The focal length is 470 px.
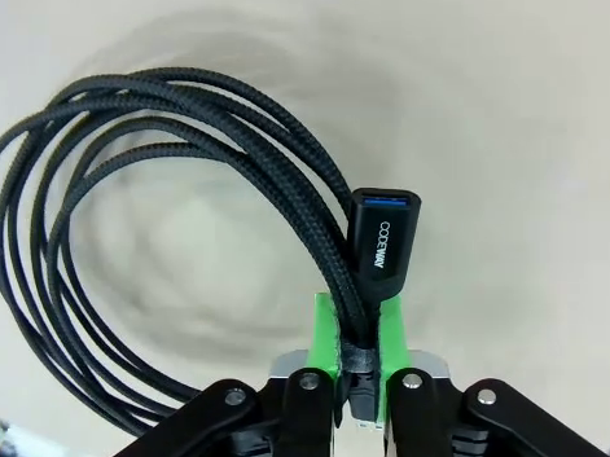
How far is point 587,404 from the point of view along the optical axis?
0.21 meters

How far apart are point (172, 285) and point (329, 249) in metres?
0.10

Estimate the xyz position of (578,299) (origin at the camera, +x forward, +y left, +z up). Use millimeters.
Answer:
(175, -115, -31)

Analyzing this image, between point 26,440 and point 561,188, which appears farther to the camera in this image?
point 26,440

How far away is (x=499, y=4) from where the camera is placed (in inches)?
4.95

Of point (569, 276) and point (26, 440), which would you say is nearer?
point (569, 276)

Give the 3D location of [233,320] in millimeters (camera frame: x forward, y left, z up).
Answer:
(205, 32, -41)

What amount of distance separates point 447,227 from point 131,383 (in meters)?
0.18

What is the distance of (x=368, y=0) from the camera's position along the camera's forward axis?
0.434 ft

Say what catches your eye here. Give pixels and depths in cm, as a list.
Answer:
- black plug [385, 241]: 12.5 cm

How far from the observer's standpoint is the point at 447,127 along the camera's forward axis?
0.15 meters

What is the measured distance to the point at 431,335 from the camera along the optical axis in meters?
0.19

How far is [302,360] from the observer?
11.6 cm

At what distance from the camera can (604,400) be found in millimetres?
204

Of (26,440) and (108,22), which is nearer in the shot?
(108,22)

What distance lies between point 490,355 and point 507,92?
11.8 cm

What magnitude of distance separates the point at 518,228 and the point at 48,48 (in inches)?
7.58

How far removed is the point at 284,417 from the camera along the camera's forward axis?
95 mm
